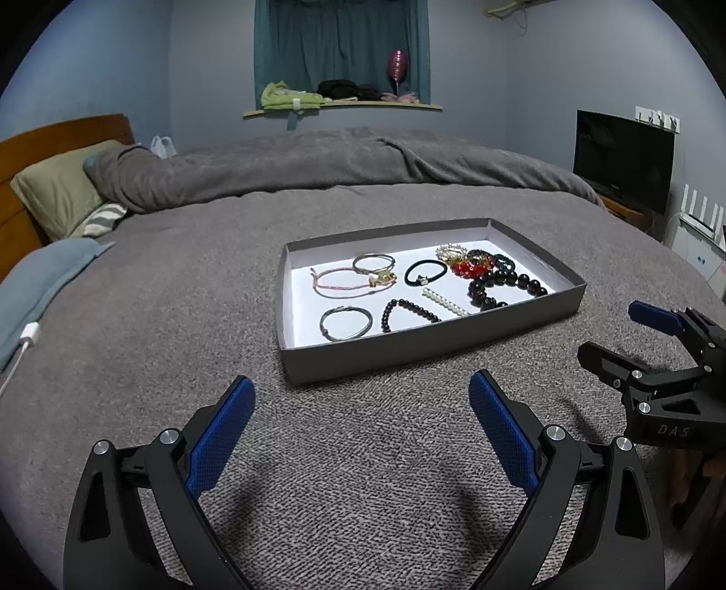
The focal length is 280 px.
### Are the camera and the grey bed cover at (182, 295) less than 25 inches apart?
yes

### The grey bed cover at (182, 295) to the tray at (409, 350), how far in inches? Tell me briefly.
Just about 10.9 inches.

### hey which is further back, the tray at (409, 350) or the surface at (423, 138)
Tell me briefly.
The surface at (423, 138), I'd say.

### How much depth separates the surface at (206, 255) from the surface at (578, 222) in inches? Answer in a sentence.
It's 3.7 inches deeper.

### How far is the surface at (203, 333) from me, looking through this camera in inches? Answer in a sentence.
I'd estimate 9.3 inches.

